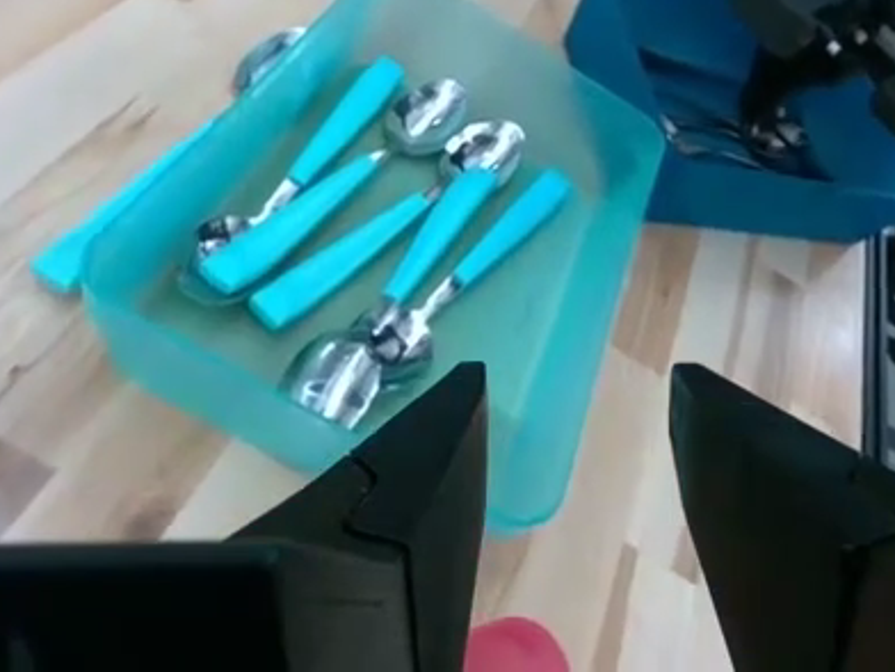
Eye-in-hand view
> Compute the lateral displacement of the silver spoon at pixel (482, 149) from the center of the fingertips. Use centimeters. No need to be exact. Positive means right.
-3
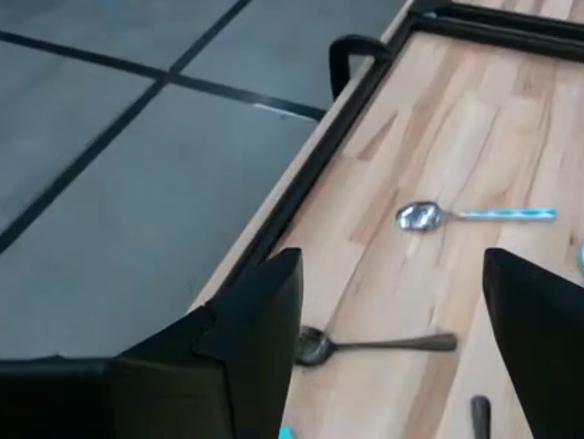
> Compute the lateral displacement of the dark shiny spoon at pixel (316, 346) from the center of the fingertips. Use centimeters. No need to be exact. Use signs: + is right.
-4
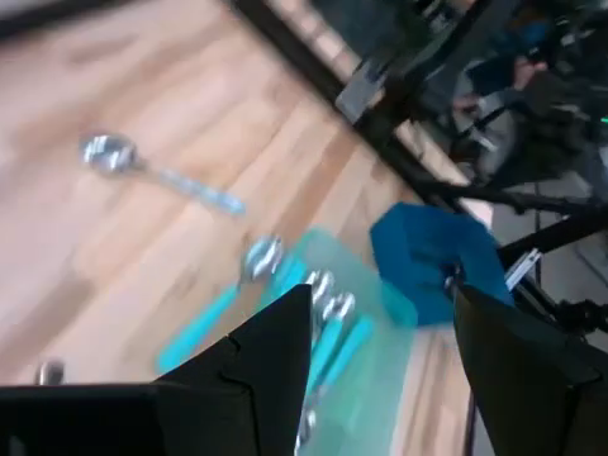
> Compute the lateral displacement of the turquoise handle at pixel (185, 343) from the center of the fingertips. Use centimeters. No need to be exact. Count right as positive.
-16
